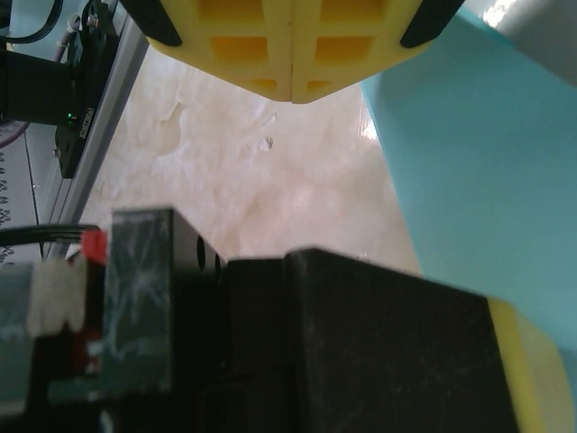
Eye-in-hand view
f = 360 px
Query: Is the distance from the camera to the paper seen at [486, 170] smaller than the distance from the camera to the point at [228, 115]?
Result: Yes.
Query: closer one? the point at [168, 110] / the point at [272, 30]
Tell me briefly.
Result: That's the point at [272, 30].
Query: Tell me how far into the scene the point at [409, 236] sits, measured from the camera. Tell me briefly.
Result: Roughly 11.4 centimetres.
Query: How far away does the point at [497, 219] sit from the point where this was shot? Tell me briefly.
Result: Estimated at 9.6 centimetres.
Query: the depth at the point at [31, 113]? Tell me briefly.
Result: The depth is 31.3 centimetres.
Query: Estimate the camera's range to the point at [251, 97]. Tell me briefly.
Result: Somewhere near 17.1 centimetres.
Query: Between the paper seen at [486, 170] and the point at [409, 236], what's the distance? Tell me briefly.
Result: I'd say 3.0 centimetres.
